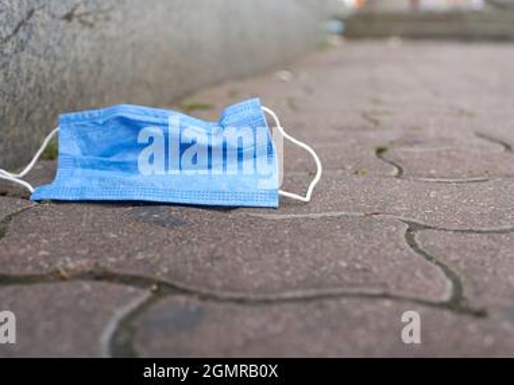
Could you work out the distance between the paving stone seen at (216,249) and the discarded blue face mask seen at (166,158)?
About 11 cm
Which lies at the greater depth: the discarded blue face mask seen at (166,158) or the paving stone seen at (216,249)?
The discarded blue face mask
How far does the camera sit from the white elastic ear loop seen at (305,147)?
About 62 cm
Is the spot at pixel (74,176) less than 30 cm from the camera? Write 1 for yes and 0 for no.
0
